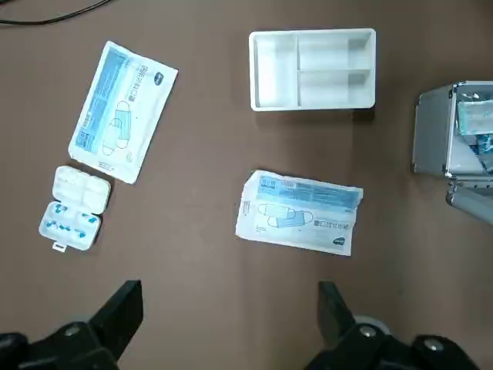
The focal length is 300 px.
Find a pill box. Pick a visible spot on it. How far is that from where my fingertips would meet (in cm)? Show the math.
Where the fingertips would meet: at (232, 286), depth: about 15.6 cm
Pill box: at (71, 223), depth: about 61.4 cm
Forward = object depth - fingertip depth = 61.4 - 15.6 = 45.8 cm
Right of the fingertips: about -35.7 cm
Down from the fingertips: about 1.9 cm
Total distance = sqrt(forward^2 + right^2 + down^2) = sqrt(45.8^2 + (-35.7)^2 + 1.9^2) = 58.1 cm
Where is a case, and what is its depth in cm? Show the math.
Location: (442, 154)
Opposite edges: (452, 83), (452, 206)
Apparent size = 206 - 83 = 123 px
Real size: about 20.1 cm
Distance from the camera = focal length * real size / apparent size = 300 * 20.1 / 123 = 49.0 cm
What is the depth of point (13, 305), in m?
0.652
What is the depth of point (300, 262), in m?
0.638
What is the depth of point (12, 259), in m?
0.638
